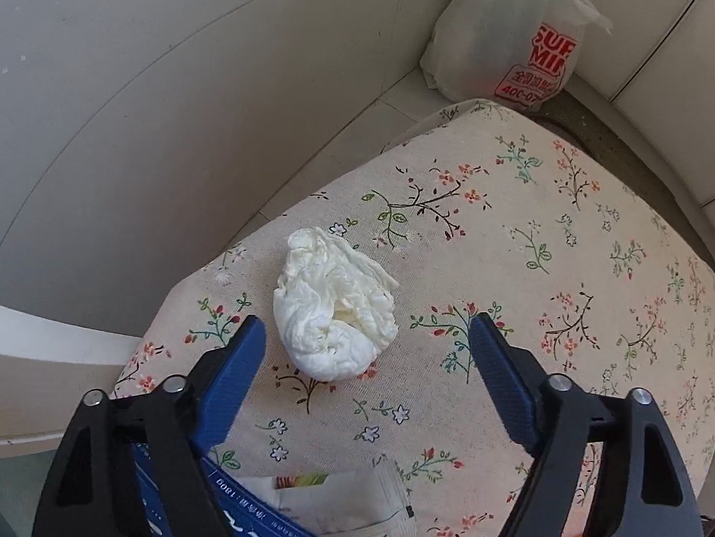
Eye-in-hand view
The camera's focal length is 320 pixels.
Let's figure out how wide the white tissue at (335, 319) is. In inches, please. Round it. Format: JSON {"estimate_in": 2}
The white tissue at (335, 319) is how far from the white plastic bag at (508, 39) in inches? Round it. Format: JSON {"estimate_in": 20}
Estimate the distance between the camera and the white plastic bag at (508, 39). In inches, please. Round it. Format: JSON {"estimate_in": 16}
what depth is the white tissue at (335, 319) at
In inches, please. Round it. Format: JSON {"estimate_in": 5}
